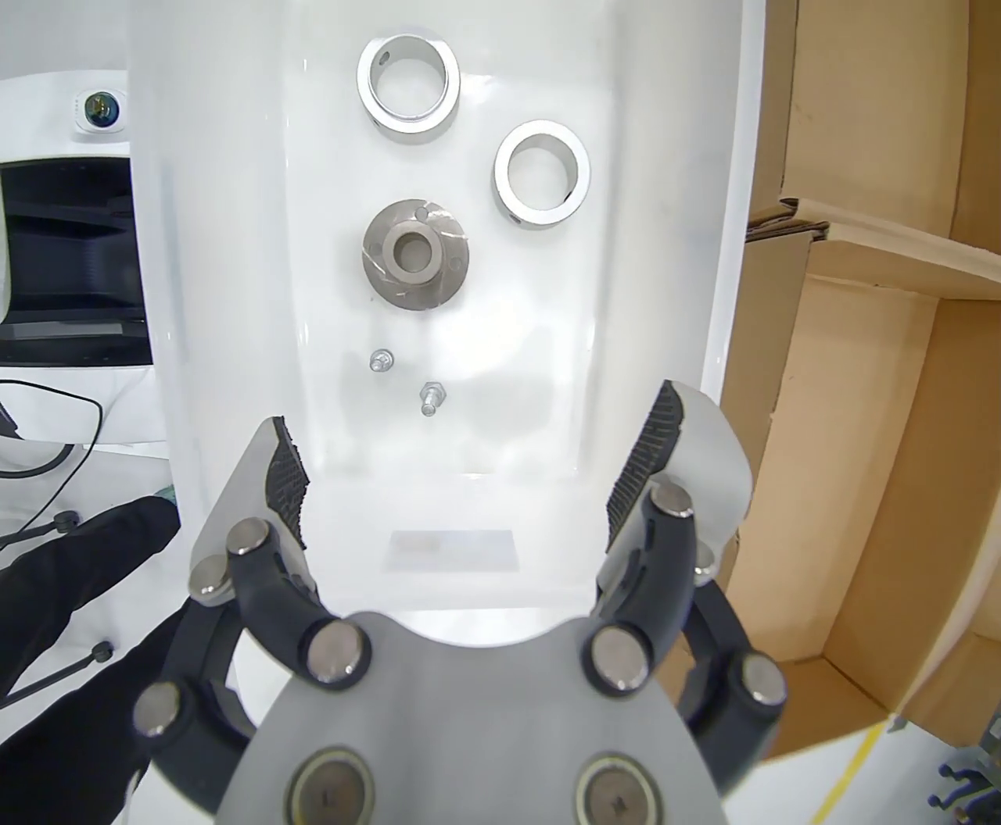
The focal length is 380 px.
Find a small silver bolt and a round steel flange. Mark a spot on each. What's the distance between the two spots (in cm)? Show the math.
Small silver bolt: at (432, 394), depth: about 21.9 cm
Round steel flange: at (415, 250), depth: about 18.6 cm
Offset across the image: about 7.1 cm
Depth offset = 21.9 - 18.6 = 3.3 cm
Straight-line distance = sqrt(offset across the image^2 + depth offset^2) = sqrt(7.1^2 + 3.3^2) = 7.8 cm
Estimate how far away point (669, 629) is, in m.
0.063
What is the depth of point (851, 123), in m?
0.199
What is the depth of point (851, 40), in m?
0.188
